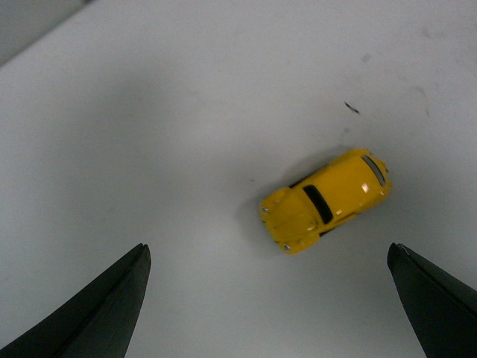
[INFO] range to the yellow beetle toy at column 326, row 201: 8 inches
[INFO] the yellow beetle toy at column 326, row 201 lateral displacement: 2 inches to the right
